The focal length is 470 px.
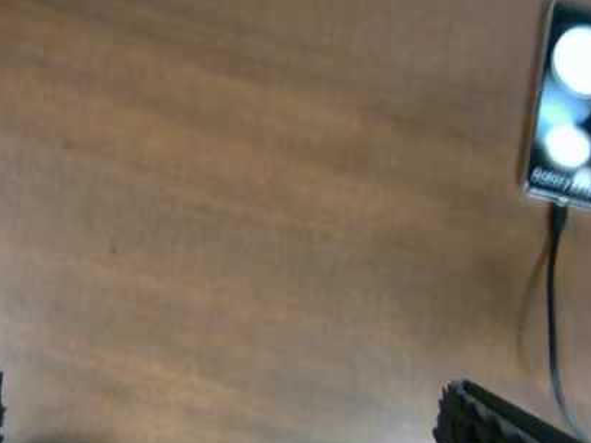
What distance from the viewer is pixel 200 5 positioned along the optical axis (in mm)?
357

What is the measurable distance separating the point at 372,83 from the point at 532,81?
0.136 m

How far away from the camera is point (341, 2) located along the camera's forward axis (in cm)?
38.4

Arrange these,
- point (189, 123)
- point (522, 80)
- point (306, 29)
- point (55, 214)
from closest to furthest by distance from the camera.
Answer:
point (55, 214)
point (189, 123)
point (306, 29)
point (522, 80)

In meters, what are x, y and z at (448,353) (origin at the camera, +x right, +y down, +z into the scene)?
(0.113, 0.100, 0.367)

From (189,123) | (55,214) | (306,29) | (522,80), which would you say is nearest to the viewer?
(55,214)

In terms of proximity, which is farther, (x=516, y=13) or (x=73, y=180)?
(x=516, y=13)

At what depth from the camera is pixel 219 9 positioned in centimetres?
36.0

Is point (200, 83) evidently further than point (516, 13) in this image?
No

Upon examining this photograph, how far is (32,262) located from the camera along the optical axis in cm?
30.4

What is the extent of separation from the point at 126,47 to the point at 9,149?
0.114 m

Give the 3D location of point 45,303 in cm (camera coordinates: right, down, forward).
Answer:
(-17.2, 5.6, 30.3)

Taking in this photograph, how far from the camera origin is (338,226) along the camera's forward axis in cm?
36.0

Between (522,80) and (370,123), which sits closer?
(370,123)

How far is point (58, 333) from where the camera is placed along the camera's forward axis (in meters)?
0.302

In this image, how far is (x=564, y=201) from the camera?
405 mm

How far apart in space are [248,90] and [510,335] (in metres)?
0.274

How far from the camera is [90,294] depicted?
1.019 feet

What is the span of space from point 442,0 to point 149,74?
0.245m

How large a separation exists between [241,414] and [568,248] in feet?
0.944

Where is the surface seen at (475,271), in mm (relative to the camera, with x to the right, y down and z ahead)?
(137, 39, 381)

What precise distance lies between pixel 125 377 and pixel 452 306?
247 mm

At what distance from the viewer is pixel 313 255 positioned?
35.2 cm
